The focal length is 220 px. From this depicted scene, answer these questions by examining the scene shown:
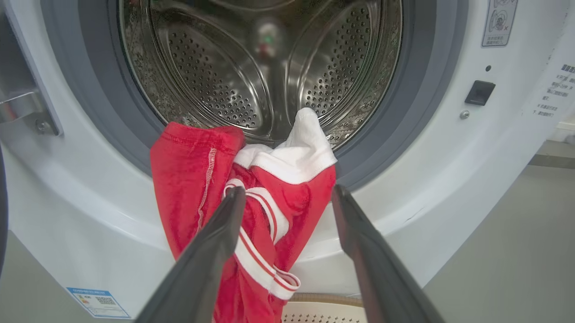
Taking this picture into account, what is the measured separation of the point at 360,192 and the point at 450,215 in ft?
0.341

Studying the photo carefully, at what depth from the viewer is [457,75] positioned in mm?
182

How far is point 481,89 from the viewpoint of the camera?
18.6 centimetres

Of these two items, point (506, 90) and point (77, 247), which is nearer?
point (506, 90)

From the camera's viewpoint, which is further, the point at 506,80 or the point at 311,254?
the point at 311,254

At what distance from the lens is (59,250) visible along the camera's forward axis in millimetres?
269

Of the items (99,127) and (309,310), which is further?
(309,310)

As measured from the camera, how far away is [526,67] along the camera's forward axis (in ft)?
0.562

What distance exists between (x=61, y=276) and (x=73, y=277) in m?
0.019

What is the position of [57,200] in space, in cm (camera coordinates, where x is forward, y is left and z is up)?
(23.0, 26.2, -3.4)

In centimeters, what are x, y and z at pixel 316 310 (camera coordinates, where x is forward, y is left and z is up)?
(34.5, -4.6, -22.7)

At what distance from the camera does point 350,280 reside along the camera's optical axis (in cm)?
31.6

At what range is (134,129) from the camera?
22.7cm

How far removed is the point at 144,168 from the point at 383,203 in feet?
0.907

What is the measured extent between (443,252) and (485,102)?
182 mm

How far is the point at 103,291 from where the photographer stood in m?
0.325

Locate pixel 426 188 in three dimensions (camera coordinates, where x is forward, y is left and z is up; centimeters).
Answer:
(23.6, -15.2, -2.0)

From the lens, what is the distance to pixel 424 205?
0.797ft

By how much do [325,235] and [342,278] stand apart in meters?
0.084

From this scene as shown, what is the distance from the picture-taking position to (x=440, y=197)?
0.765ft
